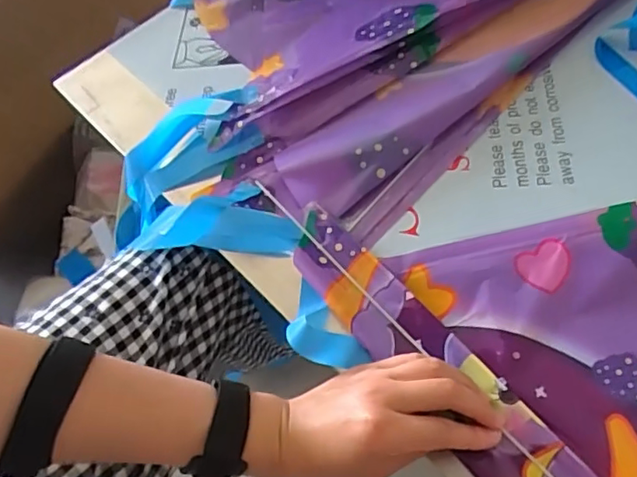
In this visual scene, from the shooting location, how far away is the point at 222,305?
0.52 meters

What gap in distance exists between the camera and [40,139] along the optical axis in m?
1.01

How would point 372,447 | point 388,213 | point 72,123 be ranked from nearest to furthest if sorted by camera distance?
point 372,447 < point 388,213 < point 72,123

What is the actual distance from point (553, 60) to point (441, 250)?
226 mm

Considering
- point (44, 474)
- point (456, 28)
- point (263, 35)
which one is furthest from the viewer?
point (263, 35)

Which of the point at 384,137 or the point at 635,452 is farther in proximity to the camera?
the point at 384,137

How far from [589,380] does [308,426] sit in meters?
0.19

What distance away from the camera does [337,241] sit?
1.513ft

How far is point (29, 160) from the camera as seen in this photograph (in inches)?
40.54

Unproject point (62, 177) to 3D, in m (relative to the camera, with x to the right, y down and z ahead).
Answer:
(-0.420, -0.103, 1.013)

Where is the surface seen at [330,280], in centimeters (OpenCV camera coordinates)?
(1.1, 3.2, 44.9)

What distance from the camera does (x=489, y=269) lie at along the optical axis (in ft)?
1.41

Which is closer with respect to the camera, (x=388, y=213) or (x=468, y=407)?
(x=468, y=407)

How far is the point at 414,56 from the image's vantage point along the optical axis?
52.6cm

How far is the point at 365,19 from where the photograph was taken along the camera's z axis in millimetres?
560

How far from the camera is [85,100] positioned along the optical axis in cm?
60.7

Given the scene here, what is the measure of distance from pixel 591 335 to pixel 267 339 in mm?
379

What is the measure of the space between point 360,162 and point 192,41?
261 millimetres

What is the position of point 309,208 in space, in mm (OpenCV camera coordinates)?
(-6, -25, 484)

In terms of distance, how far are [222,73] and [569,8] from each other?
346mm

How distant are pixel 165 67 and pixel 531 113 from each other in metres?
0.37

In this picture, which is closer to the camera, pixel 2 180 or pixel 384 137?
pixel 384 137

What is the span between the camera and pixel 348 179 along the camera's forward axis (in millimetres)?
482
